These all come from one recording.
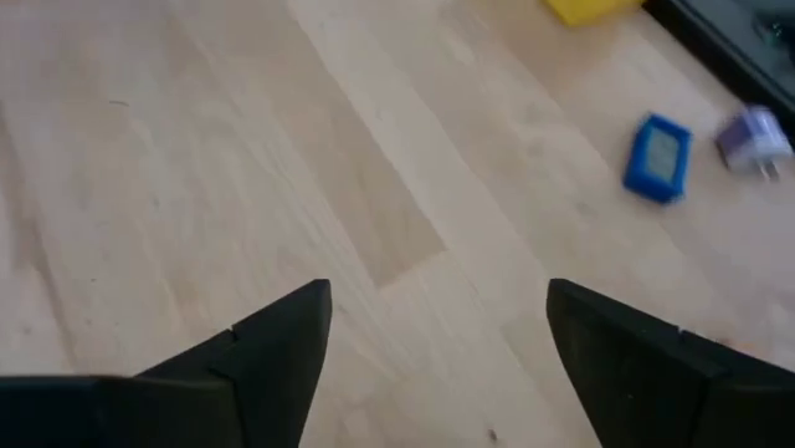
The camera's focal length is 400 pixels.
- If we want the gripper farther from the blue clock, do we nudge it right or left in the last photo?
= left
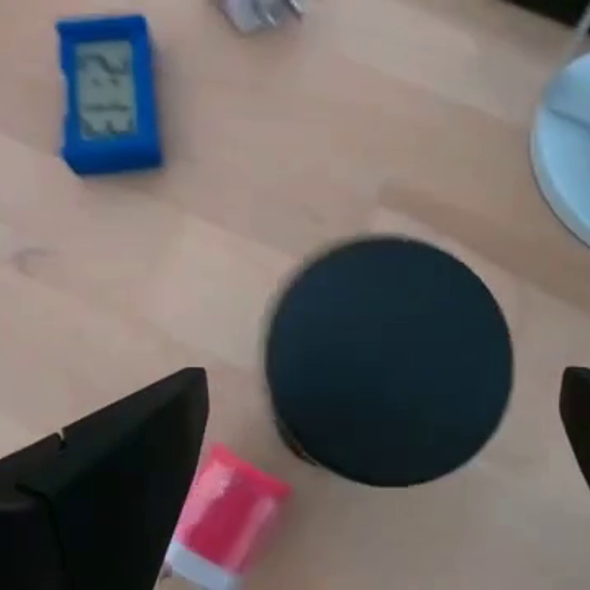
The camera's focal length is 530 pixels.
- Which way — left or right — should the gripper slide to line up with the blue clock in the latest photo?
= left
